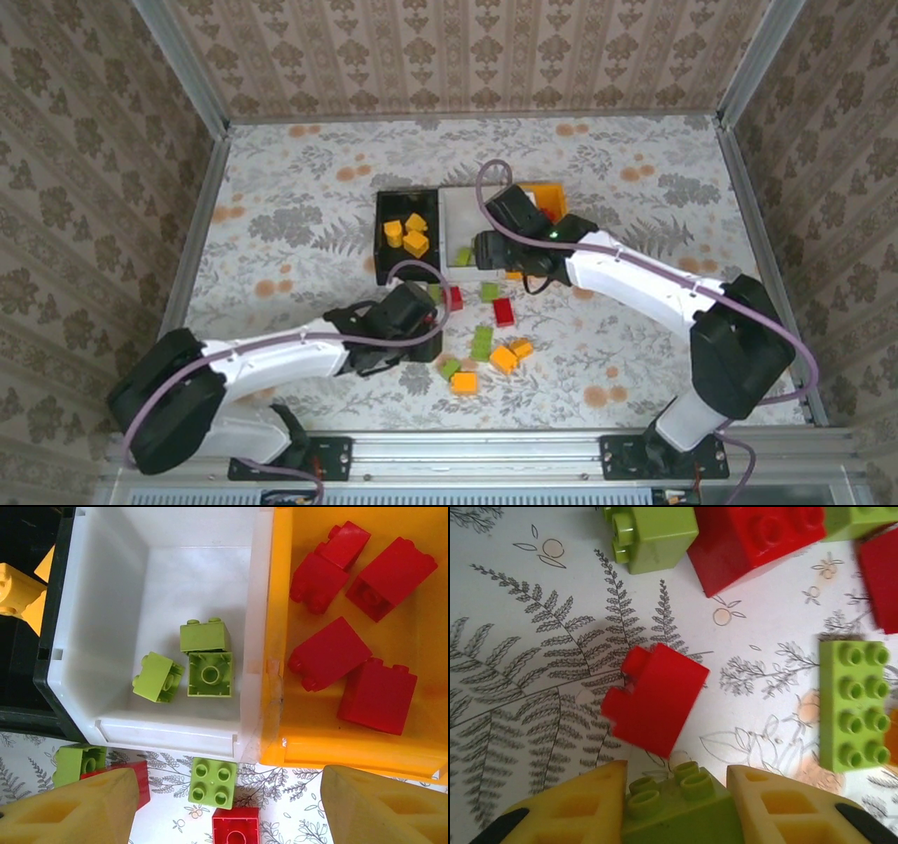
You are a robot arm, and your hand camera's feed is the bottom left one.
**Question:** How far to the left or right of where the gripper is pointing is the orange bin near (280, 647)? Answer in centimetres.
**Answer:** 2.6 cm right

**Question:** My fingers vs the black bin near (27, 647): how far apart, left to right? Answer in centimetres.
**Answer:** 18.1 cm left

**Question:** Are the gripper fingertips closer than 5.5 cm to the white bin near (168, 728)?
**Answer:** No

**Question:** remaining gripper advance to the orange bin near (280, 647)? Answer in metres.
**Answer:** 0.059 m

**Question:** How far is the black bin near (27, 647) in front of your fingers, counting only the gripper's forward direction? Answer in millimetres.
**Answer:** 167 mm

